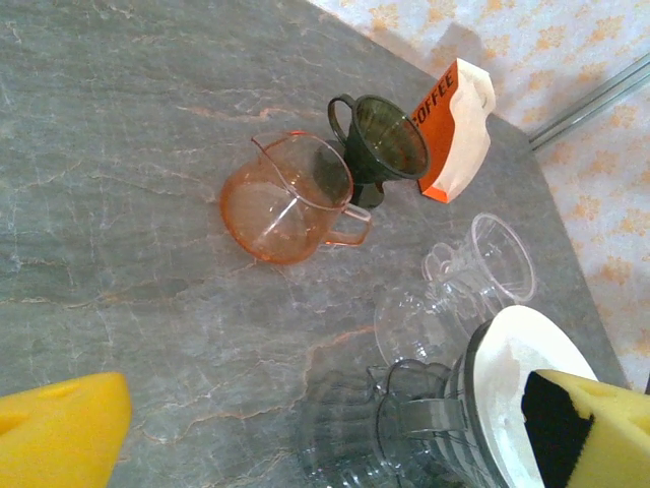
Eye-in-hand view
Where in the image do you see a coffee bag, and how far from the camera (in mm)?
Answer: <457, 127>, 497 mm
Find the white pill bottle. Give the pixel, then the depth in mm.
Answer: This photo doesn't show any white pill bottle.
Depth ordering question: the dark green dripper in front of the point at <577, 155> relative to the camera? Reply YES or NO.
Answer: YES.
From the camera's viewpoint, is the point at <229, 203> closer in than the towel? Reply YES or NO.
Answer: I can't see the towel here.
the depth at the point at <332, 286>?
Answer: ~393 mm.
